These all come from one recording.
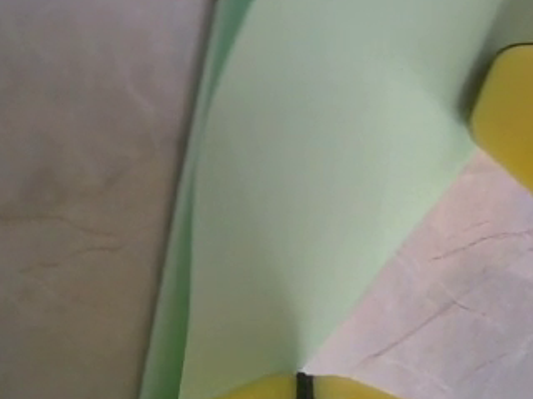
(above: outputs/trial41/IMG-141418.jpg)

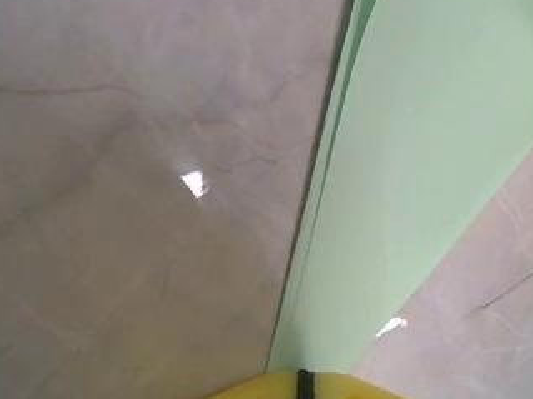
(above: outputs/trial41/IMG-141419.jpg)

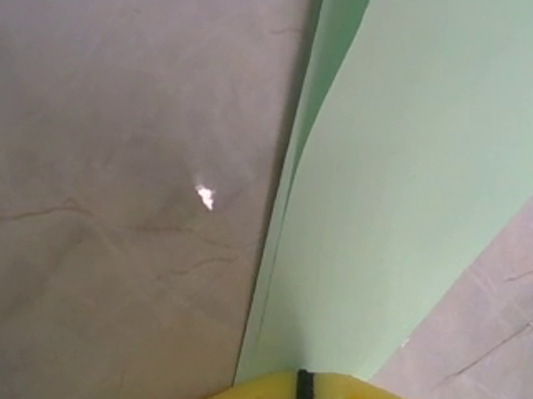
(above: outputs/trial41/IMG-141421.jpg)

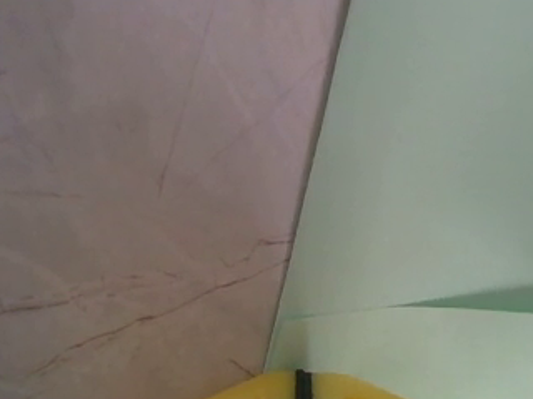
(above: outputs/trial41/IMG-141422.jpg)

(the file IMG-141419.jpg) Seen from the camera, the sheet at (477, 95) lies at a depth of 9.4 centimeters.
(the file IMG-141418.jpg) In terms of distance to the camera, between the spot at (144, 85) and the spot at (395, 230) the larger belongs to the spot at (395, 230).
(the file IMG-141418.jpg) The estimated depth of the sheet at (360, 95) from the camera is 8.2 centimeters.
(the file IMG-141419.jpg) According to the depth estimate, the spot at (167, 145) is 6.6 centimeters from the camera.
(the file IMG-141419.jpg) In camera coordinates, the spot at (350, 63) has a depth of 7.6 centimeters.
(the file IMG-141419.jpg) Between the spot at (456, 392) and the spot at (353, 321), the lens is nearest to the spot at (353, 321).
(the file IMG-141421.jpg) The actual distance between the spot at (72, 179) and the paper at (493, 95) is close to 6.1 centimeters.
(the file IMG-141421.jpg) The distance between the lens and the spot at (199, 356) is 8.1 centimeters.
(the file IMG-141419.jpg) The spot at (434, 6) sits 8.1 centimeters from the camera.
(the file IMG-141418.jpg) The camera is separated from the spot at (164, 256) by 7.4 centimeters.
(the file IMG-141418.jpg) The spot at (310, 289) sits 9.6 centimeters from the camera.
